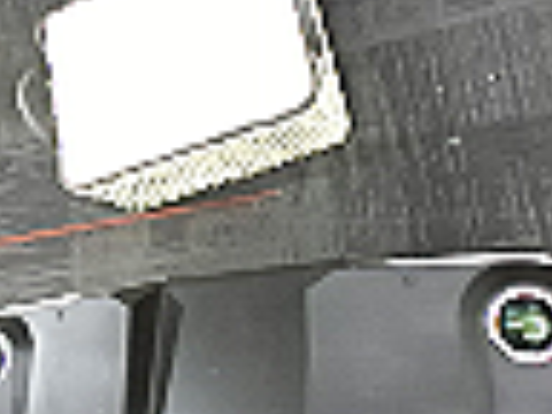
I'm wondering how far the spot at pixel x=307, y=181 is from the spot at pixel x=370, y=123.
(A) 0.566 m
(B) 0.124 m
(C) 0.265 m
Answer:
(B)
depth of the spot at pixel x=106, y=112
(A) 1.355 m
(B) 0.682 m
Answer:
(B)
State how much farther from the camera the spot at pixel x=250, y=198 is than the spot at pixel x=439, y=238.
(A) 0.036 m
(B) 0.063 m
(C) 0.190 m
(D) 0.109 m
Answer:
(D)
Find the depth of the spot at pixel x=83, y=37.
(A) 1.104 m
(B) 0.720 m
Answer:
(B)
